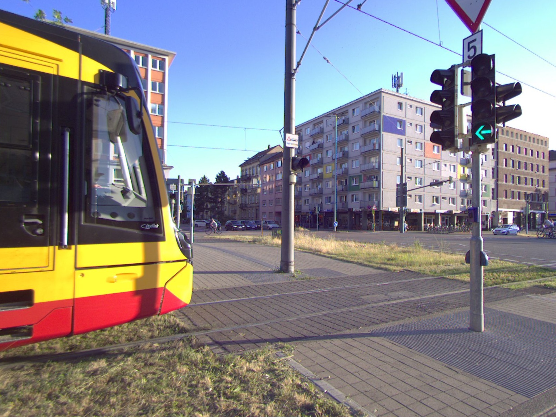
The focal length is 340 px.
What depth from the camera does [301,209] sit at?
7109 centimetres

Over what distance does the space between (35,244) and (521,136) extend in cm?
8965

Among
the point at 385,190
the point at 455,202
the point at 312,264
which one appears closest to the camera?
the point at 312,264

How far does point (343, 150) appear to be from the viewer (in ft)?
191

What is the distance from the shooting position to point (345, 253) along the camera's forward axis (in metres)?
12.2

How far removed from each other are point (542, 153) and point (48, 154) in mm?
96713

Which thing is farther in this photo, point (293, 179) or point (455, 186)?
point (293, 179)

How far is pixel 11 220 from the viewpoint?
3151mm

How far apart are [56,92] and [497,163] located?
78.8 metres

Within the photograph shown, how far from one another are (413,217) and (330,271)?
201 ft

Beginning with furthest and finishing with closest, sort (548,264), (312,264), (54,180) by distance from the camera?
(548,264) > (312,264) > (54,180)

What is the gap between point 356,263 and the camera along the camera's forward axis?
10347 mm

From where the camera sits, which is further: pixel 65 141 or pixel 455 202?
pixel 455 202

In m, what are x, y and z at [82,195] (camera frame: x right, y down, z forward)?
(-1.95, -0.13, 3.51)

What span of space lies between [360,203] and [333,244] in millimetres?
40091

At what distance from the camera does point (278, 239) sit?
1787 cm

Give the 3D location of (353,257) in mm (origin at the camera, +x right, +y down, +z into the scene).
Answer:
(2534, 1571, 11232)

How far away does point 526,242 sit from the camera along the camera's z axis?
21001 mm

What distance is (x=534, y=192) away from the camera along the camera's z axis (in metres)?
74.6

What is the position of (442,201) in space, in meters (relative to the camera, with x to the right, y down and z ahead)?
(28.82, -1.24, 58.78)

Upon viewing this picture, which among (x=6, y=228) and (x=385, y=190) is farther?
(x=385, y=190)

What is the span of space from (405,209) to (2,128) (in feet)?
194

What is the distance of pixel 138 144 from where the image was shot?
3.93 meters
